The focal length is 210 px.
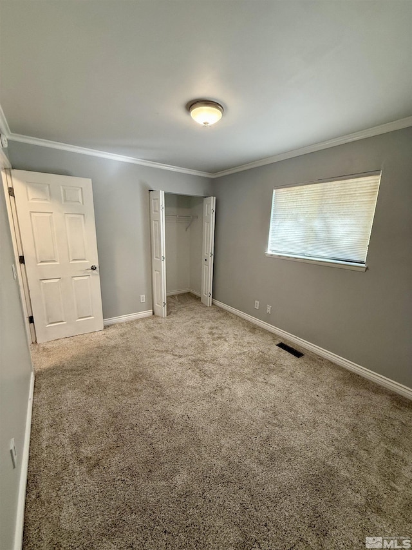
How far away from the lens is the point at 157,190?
134 inches

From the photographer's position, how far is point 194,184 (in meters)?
3.90

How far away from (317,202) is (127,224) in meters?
2.72

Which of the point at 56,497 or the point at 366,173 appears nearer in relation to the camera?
the point at 56,497

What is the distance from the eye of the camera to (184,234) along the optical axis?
16.0ft

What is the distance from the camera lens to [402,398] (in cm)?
204

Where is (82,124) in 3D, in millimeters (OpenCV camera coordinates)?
(-1251, -1514, 2115)

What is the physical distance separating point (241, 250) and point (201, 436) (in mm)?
2715

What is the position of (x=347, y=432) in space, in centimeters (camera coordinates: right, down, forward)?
(113, 126, 168)

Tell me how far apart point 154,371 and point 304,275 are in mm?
2213

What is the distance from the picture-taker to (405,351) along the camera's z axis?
2049 mm

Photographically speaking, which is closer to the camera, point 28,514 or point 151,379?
point 28,514

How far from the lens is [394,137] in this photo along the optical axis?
1966mm

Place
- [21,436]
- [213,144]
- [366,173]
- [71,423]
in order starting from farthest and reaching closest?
[213,144], [366,173], [71,423], [21,436]

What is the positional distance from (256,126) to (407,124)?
1.32 meters

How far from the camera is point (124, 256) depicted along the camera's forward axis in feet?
11.1

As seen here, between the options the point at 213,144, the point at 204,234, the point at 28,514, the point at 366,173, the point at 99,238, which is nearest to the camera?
the point at 28,514

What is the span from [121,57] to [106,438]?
8.44 feet

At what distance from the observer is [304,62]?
127 centimetres

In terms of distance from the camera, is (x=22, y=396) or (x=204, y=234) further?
(x=204, y=234)

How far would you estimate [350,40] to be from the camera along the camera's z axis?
112 centimetres

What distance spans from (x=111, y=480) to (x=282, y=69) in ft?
9.16

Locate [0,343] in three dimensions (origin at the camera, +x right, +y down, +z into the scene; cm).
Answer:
(-108, 36, 110)
